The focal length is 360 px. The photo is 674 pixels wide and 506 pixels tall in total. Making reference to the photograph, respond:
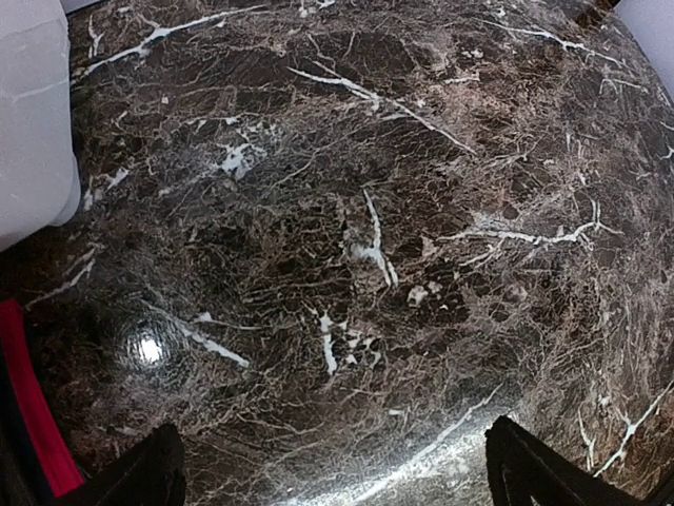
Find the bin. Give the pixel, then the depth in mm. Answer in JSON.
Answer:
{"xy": [32, 116], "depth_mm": 144}

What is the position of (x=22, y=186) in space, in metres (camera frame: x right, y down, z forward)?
(-0.170, -0.038, 0.149)

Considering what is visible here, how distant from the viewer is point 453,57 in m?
0.300

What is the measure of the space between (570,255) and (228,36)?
0.360m

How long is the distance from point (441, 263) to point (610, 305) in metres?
0.193

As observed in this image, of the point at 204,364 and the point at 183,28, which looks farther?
the point at 183,28

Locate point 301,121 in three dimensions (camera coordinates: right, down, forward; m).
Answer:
(-0.020, -0.100, 0.261)

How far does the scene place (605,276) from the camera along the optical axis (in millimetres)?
275

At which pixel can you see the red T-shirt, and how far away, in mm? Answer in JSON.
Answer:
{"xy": [34, 416], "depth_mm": 161}

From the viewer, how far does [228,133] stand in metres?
0.251

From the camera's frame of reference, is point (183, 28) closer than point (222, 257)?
No

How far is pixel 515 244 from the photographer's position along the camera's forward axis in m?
0.265

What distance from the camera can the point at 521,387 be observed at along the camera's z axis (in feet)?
0.792

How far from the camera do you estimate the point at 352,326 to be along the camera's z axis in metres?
0.235

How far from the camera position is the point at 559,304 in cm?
26.1

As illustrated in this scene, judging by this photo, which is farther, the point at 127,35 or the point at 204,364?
the point at 127,35

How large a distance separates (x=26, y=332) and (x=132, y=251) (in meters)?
0.110

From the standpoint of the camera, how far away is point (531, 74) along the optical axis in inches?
12.37

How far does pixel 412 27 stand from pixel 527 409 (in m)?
0.359
